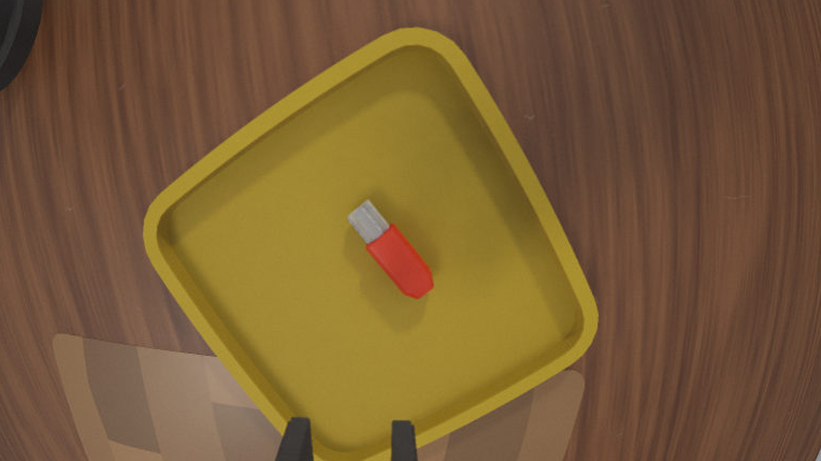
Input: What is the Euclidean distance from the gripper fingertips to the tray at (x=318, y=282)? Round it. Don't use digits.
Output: Nine centimetres
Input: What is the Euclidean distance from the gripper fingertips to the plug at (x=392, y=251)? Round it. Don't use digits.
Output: Eight centimetres
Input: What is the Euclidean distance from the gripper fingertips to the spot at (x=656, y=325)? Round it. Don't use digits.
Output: Nineteen centimetres
